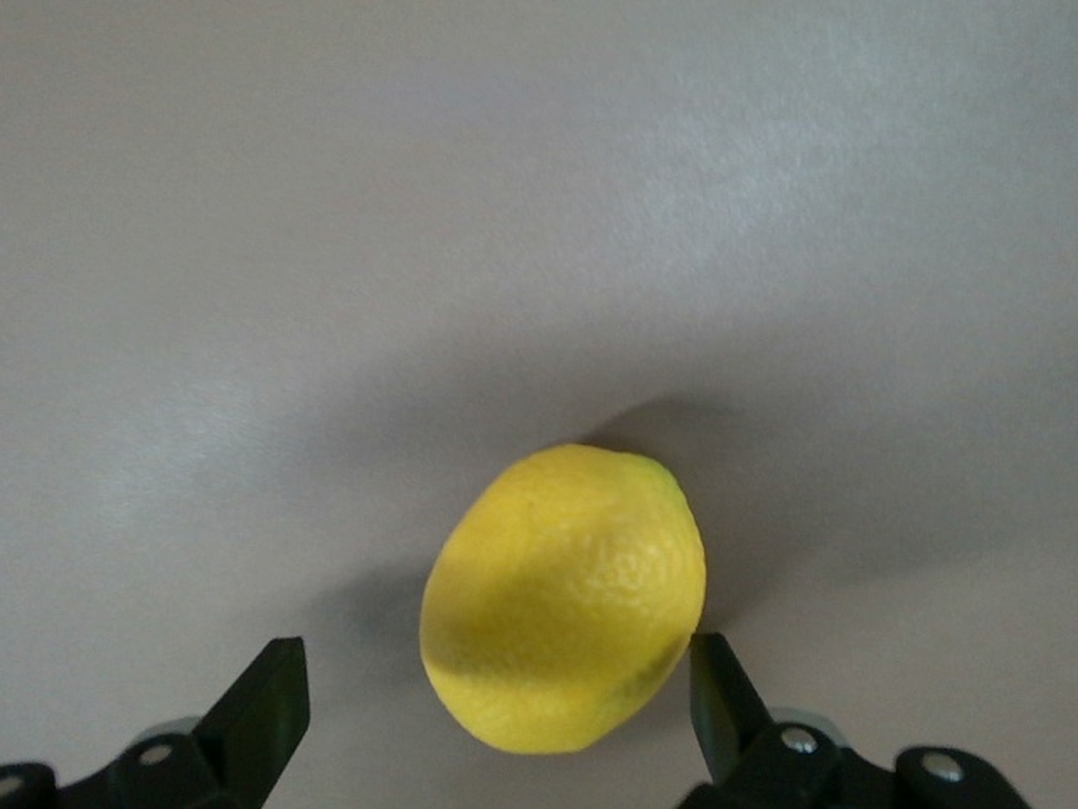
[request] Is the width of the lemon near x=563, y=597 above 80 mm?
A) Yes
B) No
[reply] B
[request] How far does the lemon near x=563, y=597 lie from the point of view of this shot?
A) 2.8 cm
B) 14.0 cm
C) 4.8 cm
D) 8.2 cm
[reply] B
